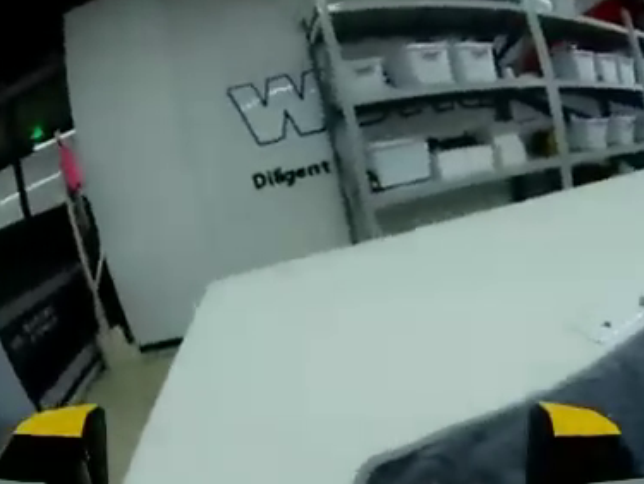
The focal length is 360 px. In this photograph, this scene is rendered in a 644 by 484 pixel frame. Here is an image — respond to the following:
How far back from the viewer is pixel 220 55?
2285mm

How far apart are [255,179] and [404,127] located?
114.4cm

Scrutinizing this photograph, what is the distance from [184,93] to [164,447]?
2.479 meters

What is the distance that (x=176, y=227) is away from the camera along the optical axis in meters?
2.306

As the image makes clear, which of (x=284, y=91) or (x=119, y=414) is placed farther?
(x=284, y=91)

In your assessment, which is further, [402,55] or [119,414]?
[402,55]

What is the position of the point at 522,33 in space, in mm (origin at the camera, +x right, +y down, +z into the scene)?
(1688, -1745, 2330)

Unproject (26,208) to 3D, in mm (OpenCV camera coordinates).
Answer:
(-2753, -330, 2560)

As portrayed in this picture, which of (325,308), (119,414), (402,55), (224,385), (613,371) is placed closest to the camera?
(613,371)

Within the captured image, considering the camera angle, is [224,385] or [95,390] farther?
[95,390]

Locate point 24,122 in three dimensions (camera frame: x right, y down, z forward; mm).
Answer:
(-2791, -1149, 2438)

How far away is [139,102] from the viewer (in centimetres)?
213.3

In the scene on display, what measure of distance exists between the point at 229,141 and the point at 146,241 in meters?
0.886

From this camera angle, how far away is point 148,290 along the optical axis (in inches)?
90.62

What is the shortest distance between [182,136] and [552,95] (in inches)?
100.06

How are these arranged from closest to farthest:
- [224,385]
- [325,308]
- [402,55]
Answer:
[224,385], [325,308], [402,55]

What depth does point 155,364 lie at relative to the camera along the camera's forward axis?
2.027m

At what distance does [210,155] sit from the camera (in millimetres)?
2373

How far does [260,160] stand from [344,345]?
2.207 m

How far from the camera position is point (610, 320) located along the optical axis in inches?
11.40

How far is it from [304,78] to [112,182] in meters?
1.528

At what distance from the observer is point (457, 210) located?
102.38 inches

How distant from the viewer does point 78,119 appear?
202.7 cm
